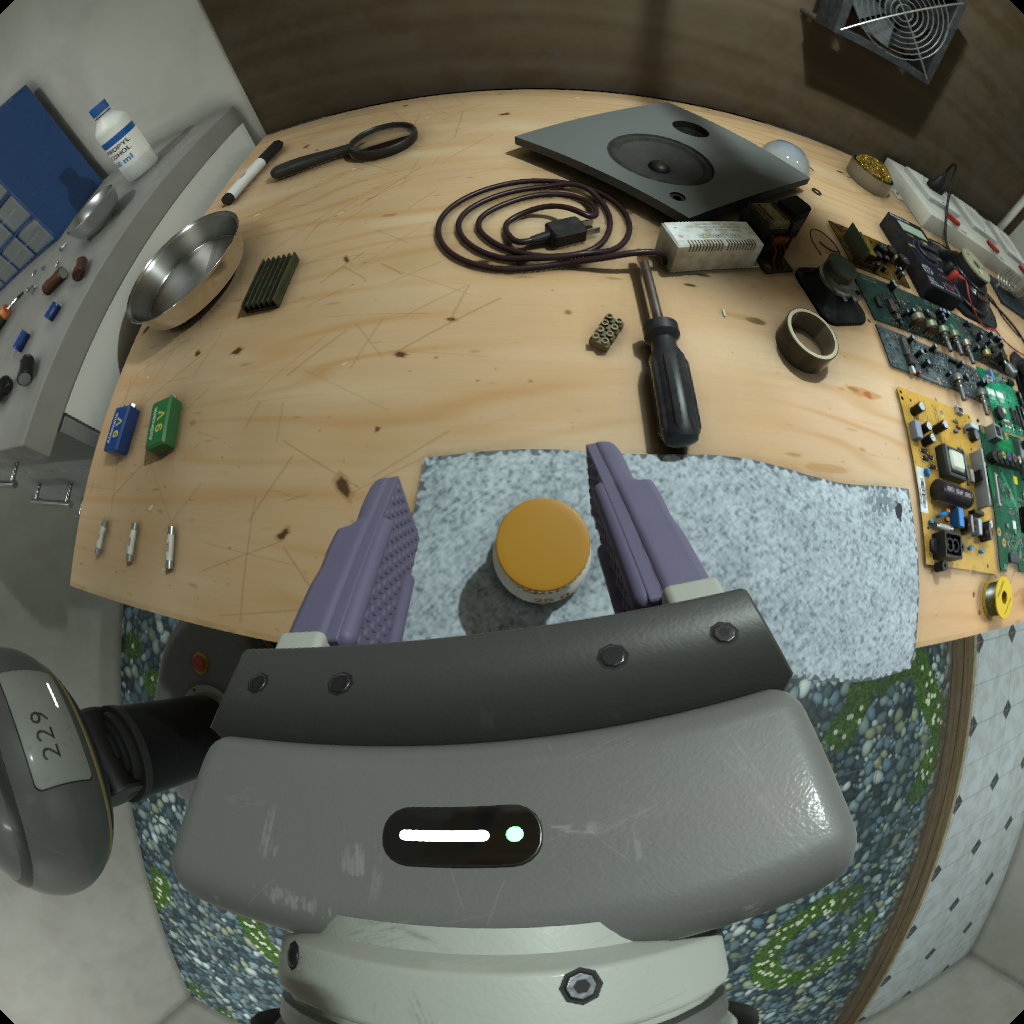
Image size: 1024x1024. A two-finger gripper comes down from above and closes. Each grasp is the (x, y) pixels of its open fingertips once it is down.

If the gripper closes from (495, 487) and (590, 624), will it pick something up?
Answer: Yes

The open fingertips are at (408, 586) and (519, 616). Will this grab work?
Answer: No

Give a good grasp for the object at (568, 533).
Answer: [[481, 547], [603, 561]]

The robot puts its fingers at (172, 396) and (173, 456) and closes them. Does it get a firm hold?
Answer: Yes

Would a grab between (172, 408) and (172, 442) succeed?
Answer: No

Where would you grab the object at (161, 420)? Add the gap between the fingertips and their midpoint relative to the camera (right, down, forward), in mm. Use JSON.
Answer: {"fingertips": [[162, 466], [174, 389]], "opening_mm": 74, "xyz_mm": [-291, -73, 279]}

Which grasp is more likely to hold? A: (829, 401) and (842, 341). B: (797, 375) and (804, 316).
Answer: B

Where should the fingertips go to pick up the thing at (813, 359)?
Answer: [[770, 314], [834, 376]]

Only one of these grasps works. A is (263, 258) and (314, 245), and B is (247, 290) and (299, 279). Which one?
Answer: B

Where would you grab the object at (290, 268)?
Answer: [[237, 299], [311, 268]]

